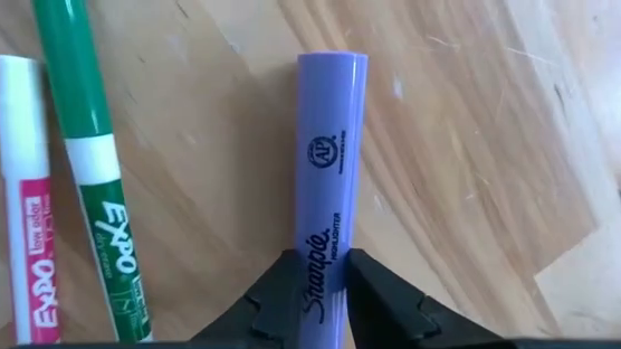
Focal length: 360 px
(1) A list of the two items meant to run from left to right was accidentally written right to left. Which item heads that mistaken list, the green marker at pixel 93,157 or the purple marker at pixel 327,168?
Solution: the purple marker
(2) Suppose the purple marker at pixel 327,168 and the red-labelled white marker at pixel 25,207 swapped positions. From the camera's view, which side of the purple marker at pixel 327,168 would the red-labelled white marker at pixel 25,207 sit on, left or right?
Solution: right
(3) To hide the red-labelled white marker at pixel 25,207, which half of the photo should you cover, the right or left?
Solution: left
